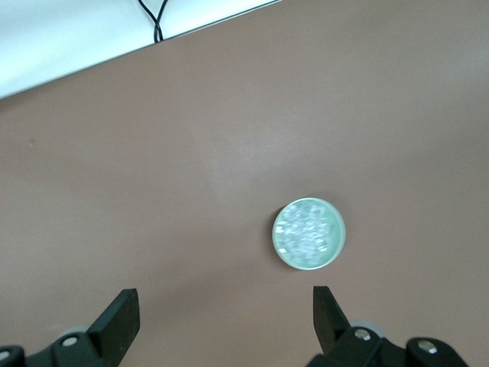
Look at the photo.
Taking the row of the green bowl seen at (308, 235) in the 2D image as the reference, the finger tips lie below it.
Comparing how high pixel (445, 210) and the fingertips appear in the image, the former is higher.
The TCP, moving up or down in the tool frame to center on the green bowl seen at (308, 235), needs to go 8.2 cm down.
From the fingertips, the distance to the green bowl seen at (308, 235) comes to 42.3 cm.
